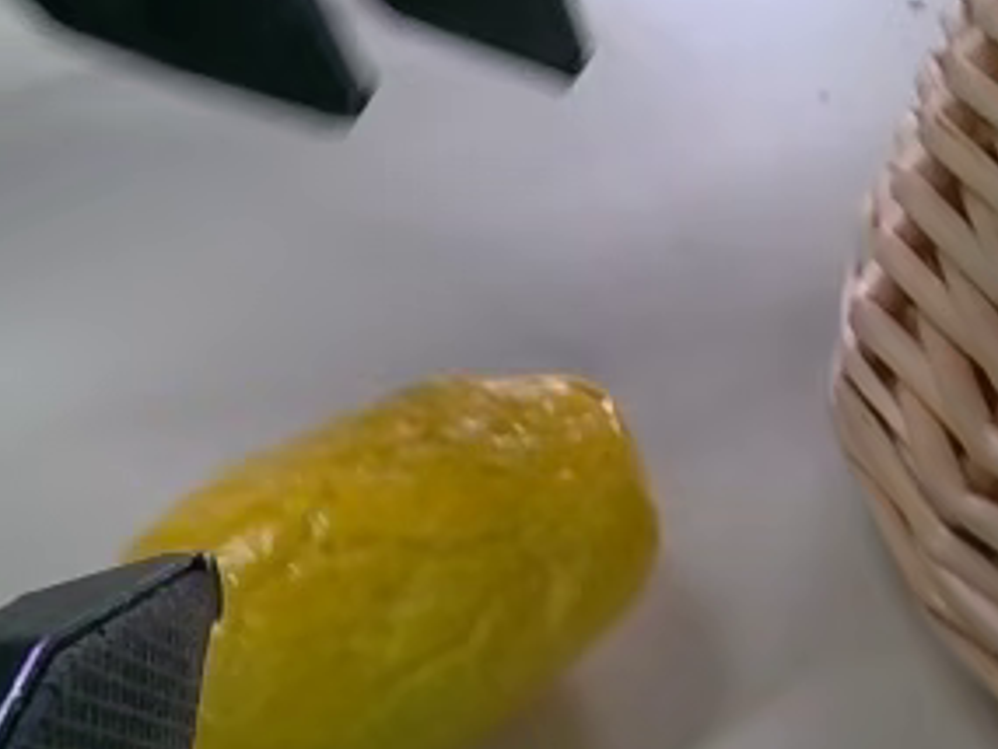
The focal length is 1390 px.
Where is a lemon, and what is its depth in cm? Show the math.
Pixel: (421, 554)
Edges: (332, 423), (472, 740)
Size in the image = sqrt((472 - 332)**2 + (740 - 423)**2) = 347 px
Physical size ~ 4.1 cm
Depth = focal length * physical size / size in the image = 1390 * 4.1 / 347 = 16.4 cm
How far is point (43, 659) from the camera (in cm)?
7.2
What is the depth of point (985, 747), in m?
0.18
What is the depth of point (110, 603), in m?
0.08
